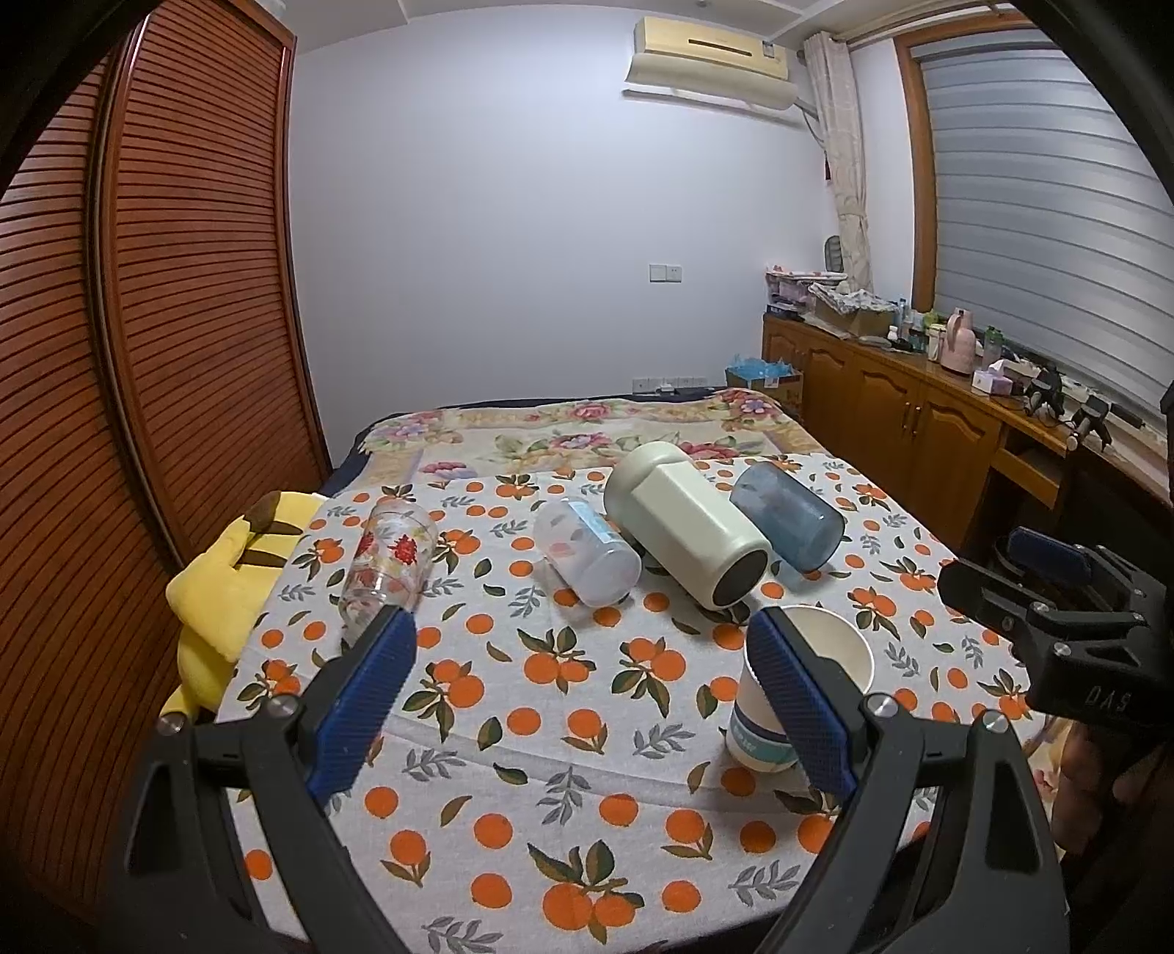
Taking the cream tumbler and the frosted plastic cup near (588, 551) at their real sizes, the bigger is the cream tumbler.
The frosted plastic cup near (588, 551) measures 0.053 meters across.
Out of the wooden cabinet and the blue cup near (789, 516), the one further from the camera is the wooden cabinet.
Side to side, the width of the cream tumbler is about 0.072 meters.
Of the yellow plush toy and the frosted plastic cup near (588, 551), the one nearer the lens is the frosted plastic cup.
